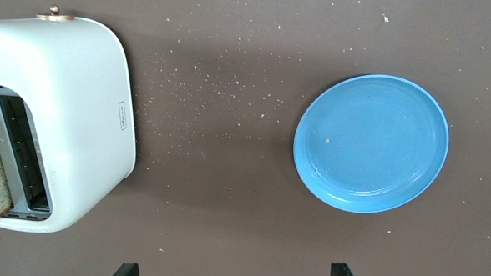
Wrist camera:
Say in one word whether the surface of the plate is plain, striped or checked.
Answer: Plain
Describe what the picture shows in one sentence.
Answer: A white toaster with bread in its slot sits at the left of a crumb-scattered brown surface, with an empty-looking blue plate on the right.
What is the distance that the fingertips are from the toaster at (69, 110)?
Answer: 0.252 meters
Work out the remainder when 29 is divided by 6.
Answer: The remainder is 5
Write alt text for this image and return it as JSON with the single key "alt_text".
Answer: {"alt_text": "Overhead view of a white toaster and a round blue plate on a brown surface scattered with crumbs"}
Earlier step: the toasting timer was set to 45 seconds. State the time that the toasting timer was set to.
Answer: 45 seconds
